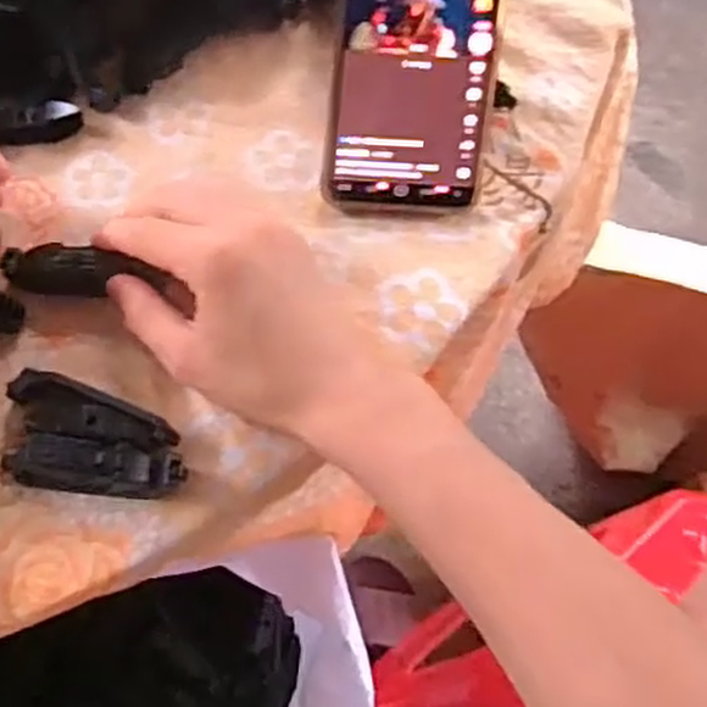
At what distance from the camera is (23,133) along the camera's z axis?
41.9cm

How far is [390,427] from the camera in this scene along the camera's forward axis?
35.7cm

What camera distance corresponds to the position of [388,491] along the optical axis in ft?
1.163

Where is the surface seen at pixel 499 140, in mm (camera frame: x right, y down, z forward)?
(72, -113, 488)

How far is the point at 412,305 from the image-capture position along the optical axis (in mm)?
434

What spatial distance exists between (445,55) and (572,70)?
0.409 feet

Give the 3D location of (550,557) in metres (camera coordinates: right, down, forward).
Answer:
(0.068, 0.075, 0.348)

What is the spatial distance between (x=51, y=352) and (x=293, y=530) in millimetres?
148

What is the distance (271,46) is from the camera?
1.612 feet

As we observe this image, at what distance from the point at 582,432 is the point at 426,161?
728 millimetres

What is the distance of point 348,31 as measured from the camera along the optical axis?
0.421 metres

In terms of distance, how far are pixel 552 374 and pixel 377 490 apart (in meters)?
0.714

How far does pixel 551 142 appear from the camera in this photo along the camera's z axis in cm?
49.6

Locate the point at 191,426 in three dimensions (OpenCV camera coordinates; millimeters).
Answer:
(-72, 32, 381)

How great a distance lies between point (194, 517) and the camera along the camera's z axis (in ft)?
1.210

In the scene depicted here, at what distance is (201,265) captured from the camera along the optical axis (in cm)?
35.1

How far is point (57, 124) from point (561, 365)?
0.703 metres
